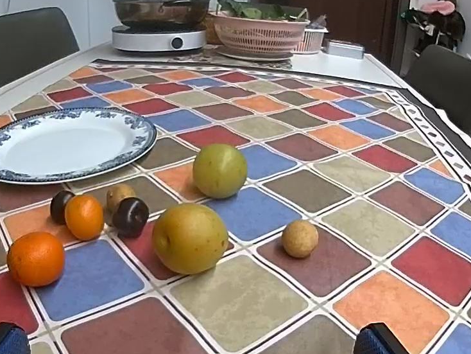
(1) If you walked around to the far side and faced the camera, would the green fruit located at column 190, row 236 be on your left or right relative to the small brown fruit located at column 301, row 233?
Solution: right
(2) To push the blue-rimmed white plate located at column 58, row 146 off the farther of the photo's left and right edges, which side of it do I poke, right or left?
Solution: left
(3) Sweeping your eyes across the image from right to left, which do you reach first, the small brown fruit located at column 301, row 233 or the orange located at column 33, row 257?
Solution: the small brown fruit
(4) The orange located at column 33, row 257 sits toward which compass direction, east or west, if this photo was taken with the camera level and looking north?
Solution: west
